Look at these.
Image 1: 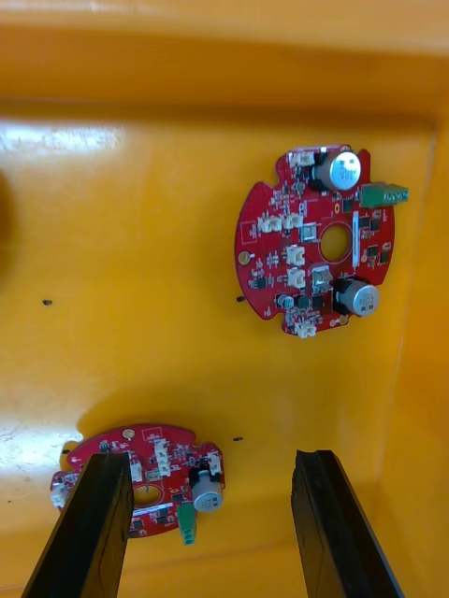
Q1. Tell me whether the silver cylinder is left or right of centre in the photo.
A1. Right

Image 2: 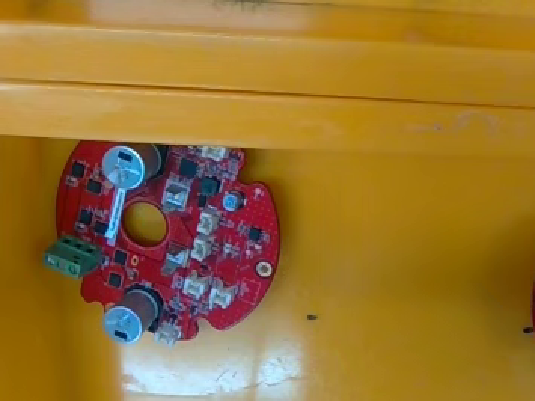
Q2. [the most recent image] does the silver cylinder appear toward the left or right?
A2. Left

